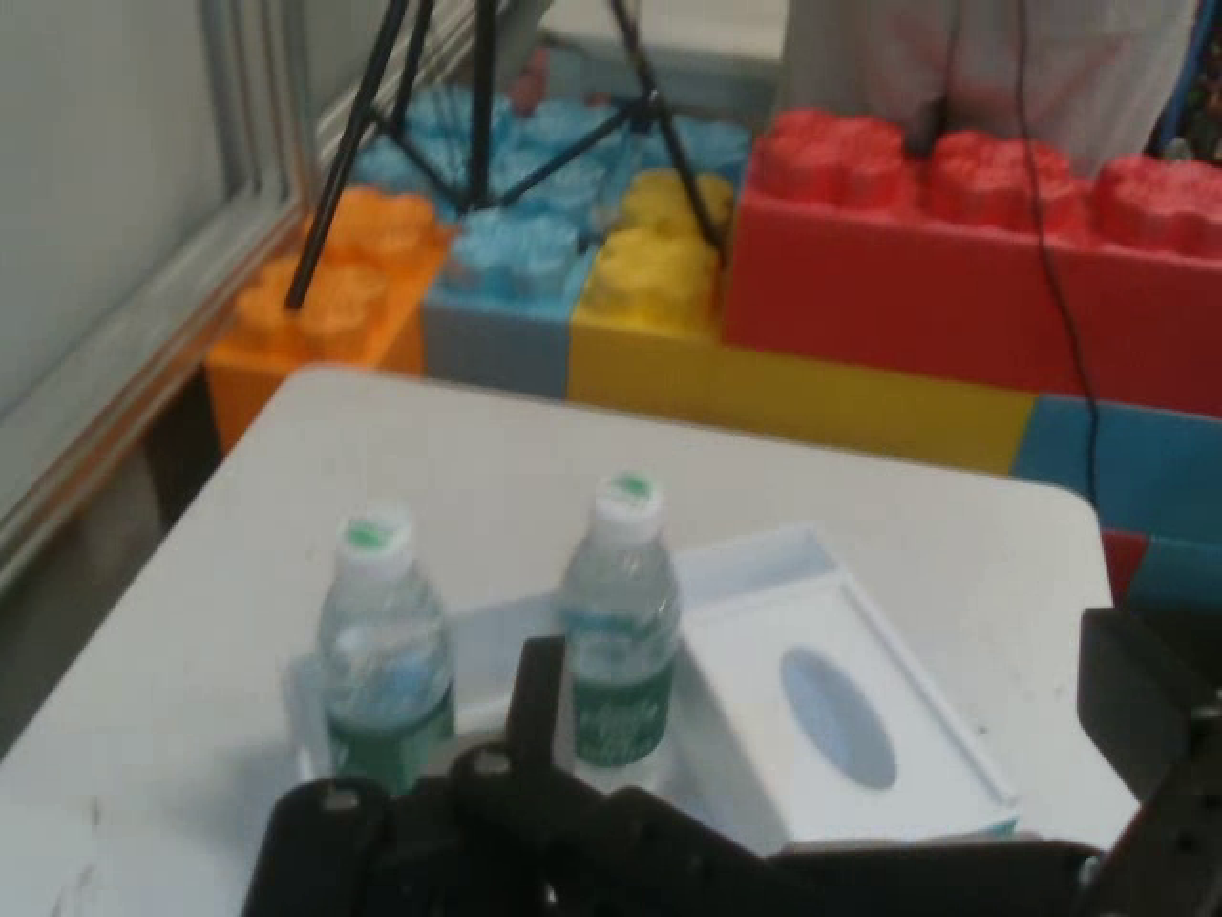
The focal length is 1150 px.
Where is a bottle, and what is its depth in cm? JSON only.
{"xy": [384, 640], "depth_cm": 49.1}
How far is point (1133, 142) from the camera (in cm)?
113.8
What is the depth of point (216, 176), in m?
1.18
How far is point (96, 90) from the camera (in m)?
0.97
